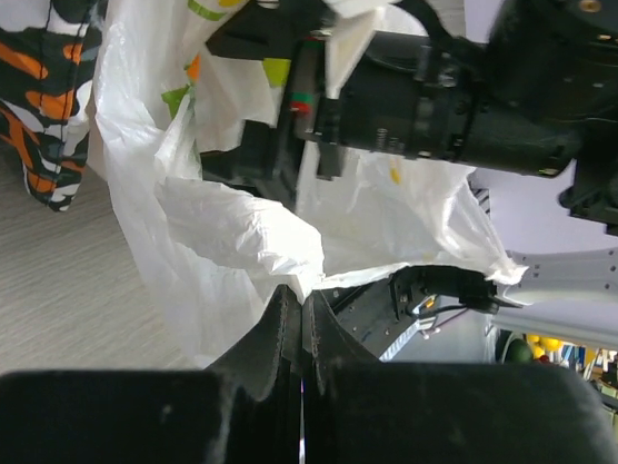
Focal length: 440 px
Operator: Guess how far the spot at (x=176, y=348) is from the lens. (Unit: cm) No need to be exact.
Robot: 36 cm
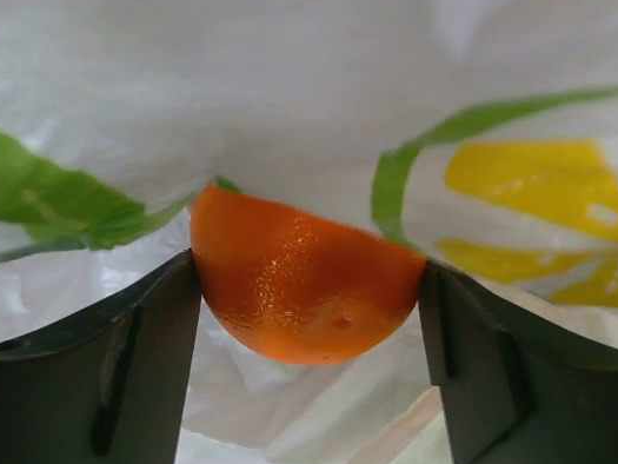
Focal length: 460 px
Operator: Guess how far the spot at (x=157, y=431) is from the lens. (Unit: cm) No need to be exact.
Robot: 11 cm
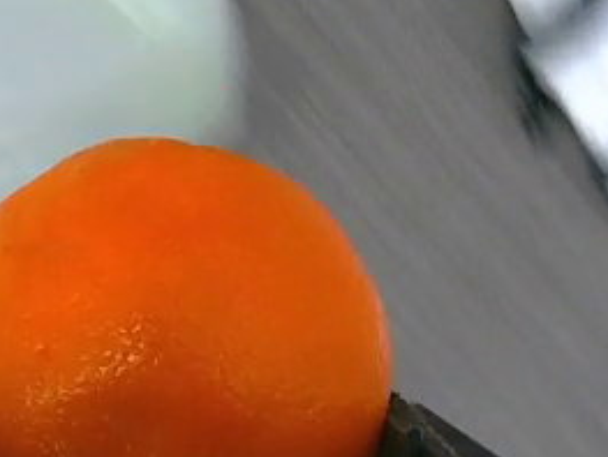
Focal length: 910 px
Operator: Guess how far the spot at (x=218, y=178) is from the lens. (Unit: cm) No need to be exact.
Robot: 13 cm
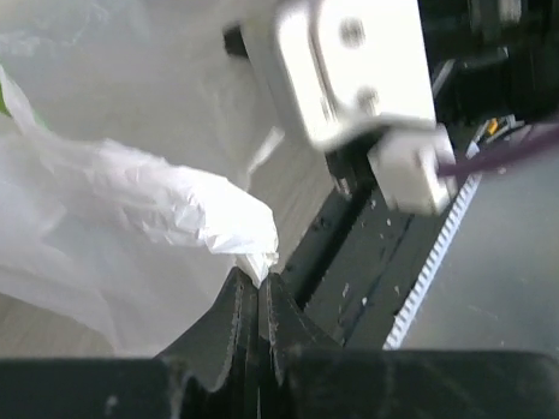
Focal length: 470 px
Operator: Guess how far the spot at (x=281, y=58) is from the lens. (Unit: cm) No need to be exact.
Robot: 13 cm
